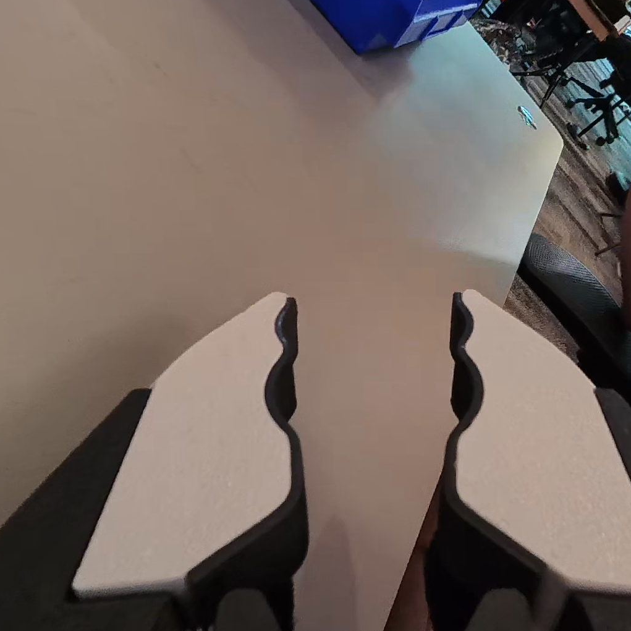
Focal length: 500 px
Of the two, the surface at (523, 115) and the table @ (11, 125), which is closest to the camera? the table @ (11, 125)
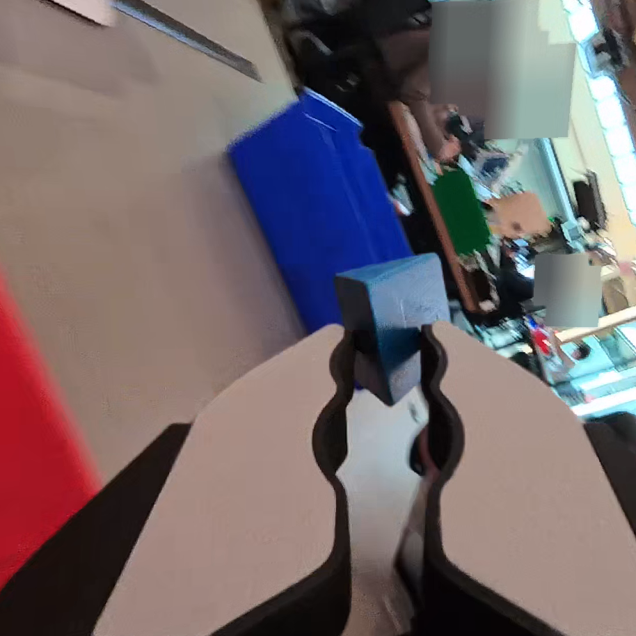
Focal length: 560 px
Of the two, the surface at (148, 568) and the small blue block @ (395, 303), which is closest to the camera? the surface at (148, 568)
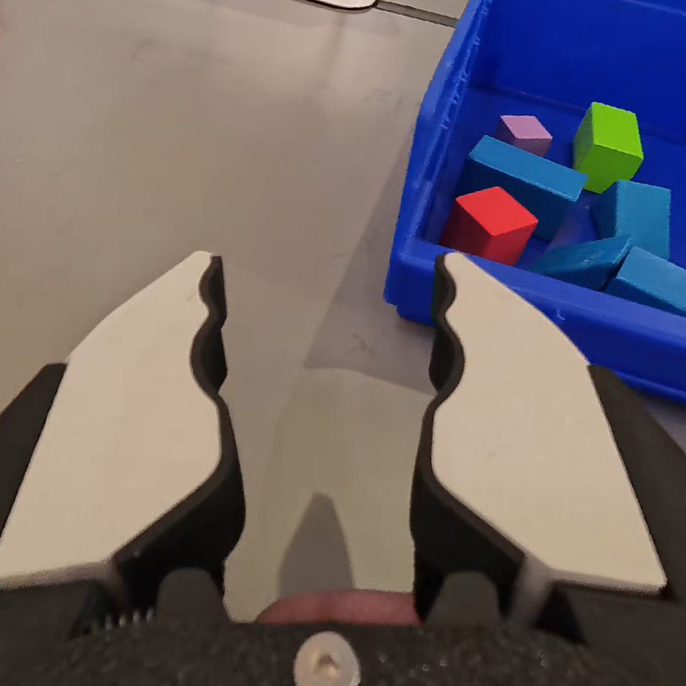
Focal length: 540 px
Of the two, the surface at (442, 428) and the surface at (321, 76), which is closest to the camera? the surface at (442, 428)
